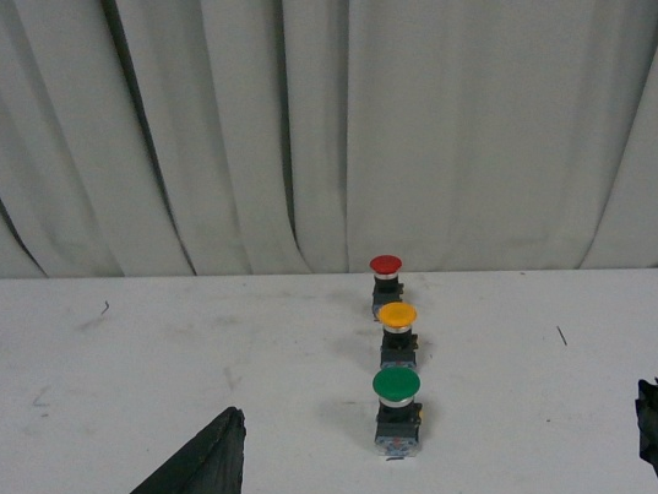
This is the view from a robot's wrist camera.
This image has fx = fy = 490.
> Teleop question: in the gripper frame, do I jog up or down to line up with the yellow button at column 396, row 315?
Go down.
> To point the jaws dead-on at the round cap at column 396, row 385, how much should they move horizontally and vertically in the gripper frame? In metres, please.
Move the gripper 0.001m right and 0.186m down.
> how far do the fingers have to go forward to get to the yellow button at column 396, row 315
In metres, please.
Still 0.331m.
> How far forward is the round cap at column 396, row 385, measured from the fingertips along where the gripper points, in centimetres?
Around 23.0cm to go.
